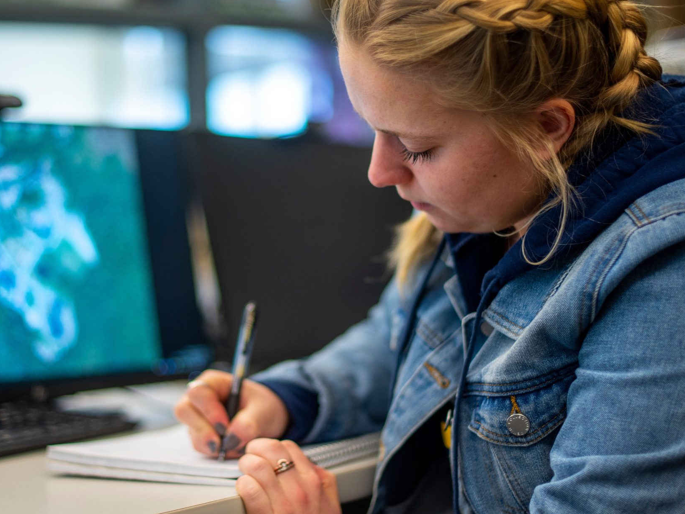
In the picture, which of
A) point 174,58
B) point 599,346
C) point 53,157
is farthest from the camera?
point 174,58

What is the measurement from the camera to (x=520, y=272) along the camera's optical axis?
0.77 metres

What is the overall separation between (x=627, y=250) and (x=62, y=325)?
0.73m

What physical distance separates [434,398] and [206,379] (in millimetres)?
253

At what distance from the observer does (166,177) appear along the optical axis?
4.04ft

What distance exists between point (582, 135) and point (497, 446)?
288 millimetres

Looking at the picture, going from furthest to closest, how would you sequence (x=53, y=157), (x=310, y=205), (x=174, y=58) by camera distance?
(x=174, y=58)
(x=310, y=205)
(x=53, y=157)

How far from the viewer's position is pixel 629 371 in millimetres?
637

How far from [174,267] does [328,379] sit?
351mm

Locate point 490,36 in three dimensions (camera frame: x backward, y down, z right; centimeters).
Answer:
(-67, -18, 12)

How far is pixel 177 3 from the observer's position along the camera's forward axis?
9.27 feet

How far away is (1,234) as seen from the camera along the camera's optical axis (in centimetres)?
104

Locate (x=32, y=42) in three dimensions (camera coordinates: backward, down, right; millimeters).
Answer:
(-2670, -719, -1035)

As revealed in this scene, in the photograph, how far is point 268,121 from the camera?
324 centimetres

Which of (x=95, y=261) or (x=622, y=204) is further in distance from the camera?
(x=95, y=261)

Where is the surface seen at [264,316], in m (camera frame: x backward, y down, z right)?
(-1.22, 0.09, -0.12)

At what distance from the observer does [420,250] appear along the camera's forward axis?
1011 mm

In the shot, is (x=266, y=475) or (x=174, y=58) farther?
(x=174, y=58)

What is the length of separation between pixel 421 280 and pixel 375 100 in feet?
1.00

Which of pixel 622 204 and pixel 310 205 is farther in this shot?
pixel 310 205

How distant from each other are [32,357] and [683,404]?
2.54ft

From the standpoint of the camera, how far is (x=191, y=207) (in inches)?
50.0

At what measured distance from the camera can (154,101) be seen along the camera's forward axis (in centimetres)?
298
